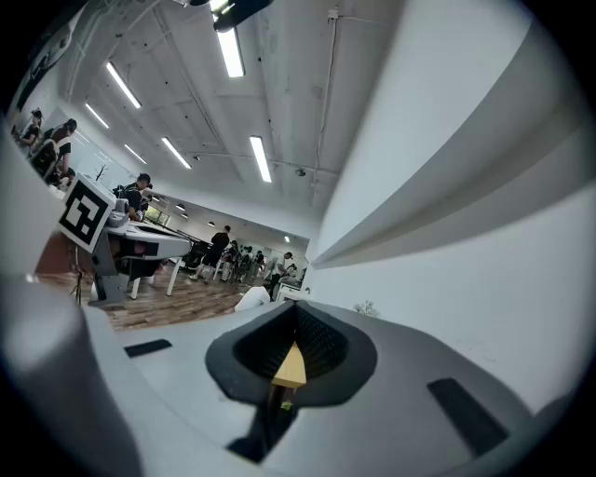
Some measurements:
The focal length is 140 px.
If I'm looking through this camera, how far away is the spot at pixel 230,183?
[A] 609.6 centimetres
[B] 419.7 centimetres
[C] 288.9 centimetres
B
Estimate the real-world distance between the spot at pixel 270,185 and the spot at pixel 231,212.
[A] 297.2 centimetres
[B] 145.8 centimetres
B
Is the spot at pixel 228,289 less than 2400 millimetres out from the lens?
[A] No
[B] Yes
A
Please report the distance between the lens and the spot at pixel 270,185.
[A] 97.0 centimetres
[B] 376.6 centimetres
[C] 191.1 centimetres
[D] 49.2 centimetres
B
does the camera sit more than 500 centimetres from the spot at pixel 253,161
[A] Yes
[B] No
B
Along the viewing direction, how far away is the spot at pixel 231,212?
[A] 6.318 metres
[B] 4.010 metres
B
